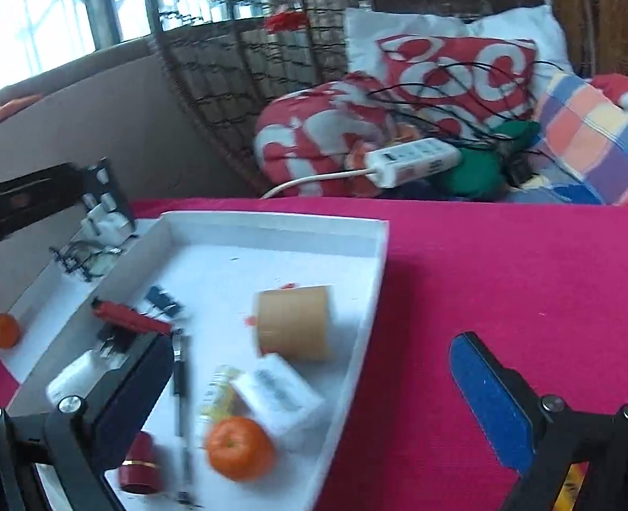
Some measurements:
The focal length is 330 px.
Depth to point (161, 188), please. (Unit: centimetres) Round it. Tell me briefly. Seen from the camera, point (161, 188) lies at a depth of 62 cm.
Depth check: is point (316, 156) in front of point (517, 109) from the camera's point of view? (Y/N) Y
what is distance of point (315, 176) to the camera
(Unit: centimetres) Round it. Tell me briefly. Point (315, 176) lies at roughly 39 cm from the camera.
